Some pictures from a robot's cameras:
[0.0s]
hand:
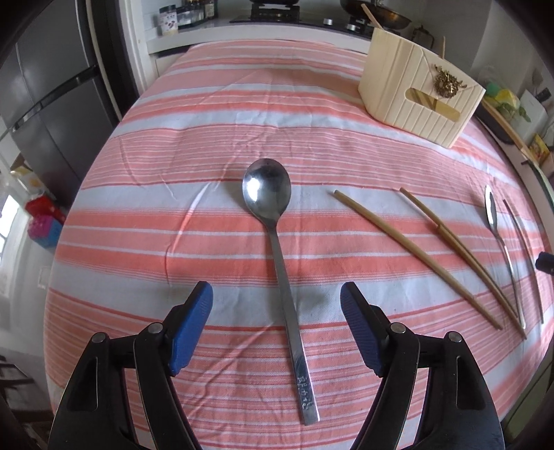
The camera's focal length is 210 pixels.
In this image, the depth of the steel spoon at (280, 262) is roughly 5in.
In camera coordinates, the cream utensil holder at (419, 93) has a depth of 7in.
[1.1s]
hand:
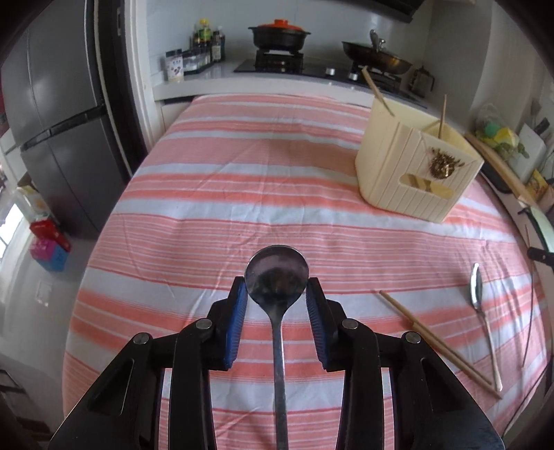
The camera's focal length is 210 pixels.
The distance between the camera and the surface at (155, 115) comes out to 21in.
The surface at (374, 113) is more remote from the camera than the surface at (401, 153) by 2in.
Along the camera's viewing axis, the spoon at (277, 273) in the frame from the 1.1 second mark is 5in out.
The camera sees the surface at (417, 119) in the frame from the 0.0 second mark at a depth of 8in.
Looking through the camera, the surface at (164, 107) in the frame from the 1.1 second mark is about 22in away.
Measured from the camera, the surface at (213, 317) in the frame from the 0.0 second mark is 5in away.
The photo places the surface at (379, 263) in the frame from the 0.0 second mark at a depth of 5in.
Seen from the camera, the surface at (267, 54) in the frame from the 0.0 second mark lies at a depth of 14in.
